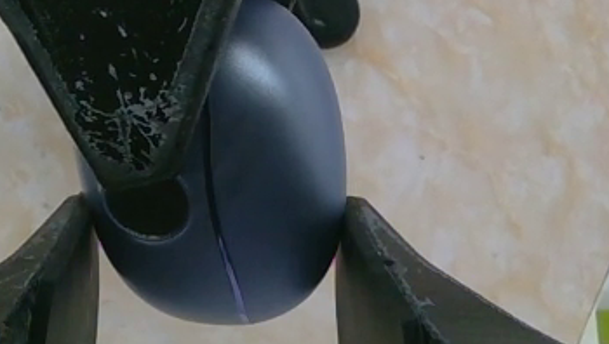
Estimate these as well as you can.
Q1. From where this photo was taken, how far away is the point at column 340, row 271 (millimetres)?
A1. 137 mm

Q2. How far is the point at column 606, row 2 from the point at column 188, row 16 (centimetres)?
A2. 45.8 cm

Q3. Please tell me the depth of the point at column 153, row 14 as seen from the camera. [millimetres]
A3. 94 mm

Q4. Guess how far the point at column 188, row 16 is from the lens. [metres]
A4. 0.094 m

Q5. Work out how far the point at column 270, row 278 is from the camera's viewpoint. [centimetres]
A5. 13.1 cm

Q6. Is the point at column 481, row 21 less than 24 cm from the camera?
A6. no

